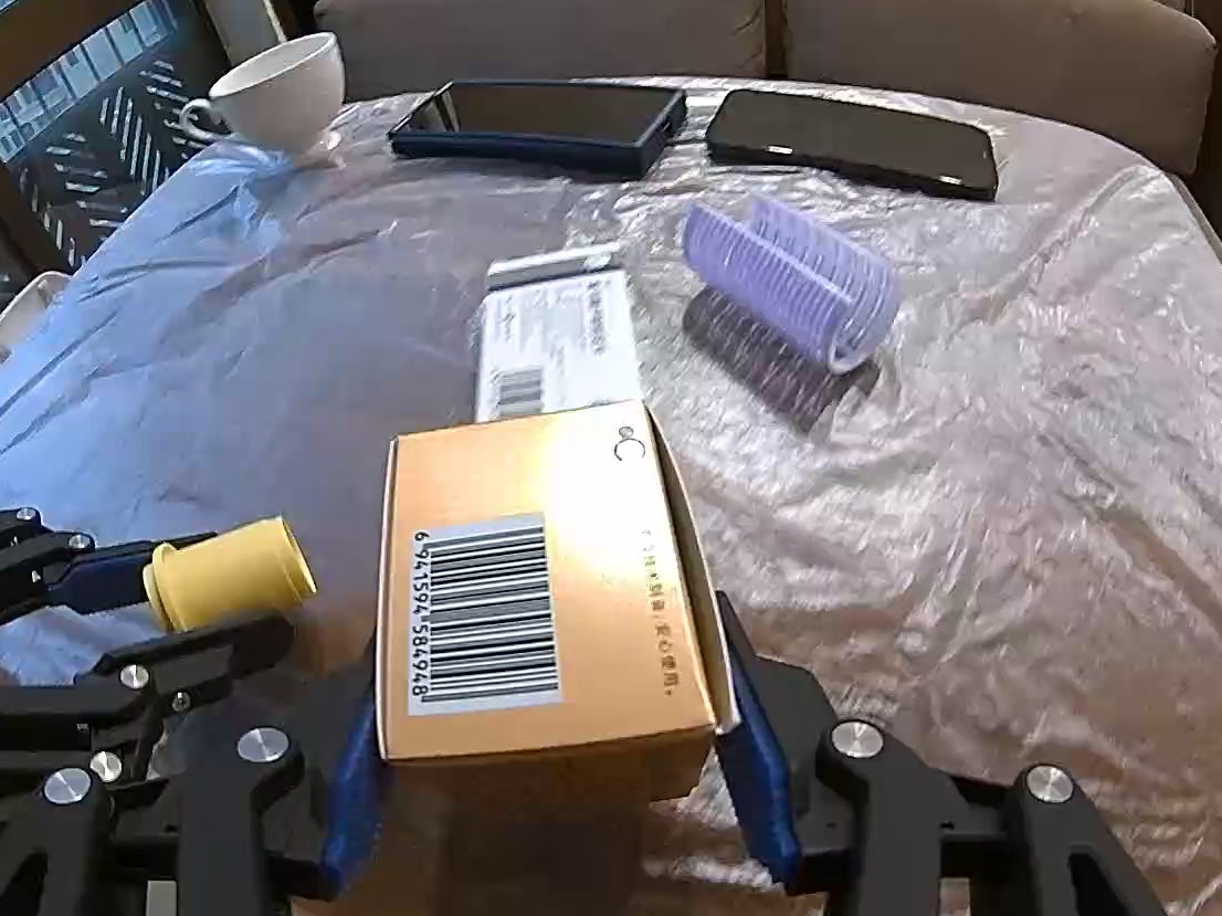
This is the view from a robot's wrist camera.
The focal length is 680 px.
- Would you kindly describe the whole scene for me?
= A robotic gripper with blue pads is holding an orange box with a barcode above a table covered in wrinkled plastic. On the table are a white box, a purple hair roller, two dark phone-like devices and a white cup. Another gripper at the left holds a small yellow cylindrical object, and brown cushioned seating is visible behind the table.
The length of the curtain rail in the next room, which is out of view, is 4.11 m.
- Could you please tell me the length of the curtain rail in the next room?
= 4.11 m
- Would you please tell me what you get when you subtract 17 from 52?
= 35
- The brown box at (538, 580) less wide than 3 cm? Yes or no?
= no
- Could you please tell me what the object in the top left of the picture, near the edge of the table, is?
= It is a white cup with a handle.
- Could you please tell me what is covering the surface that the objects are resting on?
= A wrinkled, shiny plastic sheet.
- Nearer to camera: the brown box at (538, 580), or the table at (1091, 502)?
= brown box
